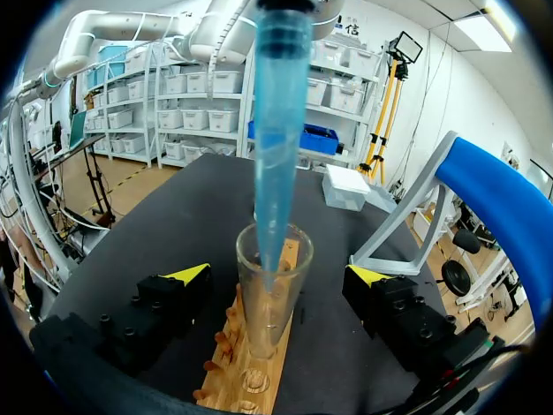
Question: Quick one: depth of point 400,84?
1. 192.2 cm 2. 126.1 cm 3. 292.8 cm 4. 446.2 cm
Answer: 2

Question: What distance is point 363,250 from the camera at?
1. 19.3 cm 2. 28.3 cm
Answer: 2

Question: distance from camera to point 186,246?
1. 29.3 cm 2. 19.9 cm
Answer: 1

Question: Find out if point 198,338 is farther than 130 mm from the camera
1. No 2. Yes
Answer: 2

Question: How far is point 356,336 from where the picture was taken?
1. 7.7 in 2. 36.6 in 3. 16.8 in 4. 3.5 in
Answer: 1

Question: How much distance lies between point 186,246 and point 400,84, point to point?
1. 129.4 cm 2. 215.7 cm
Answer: 2

